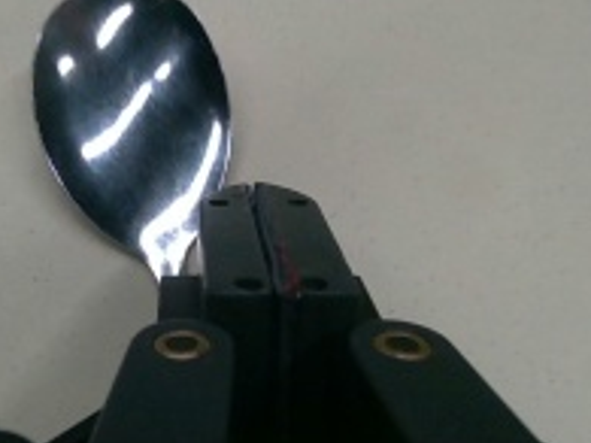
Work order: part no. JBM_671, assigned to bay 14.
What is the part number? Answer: JBM_671
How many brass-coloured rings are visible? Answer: Two
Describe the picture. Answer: A shiny metal spoon lies on a pale speckled surface, with a dark gripper's jaws in front of its handle.
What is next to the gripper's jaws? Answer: A shiny metal spoon
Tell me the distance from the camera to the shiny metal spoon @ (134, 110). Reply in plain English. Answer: The picture puts the shiny metal spoon @ (134, 110) at a depth of 4.1 inches.
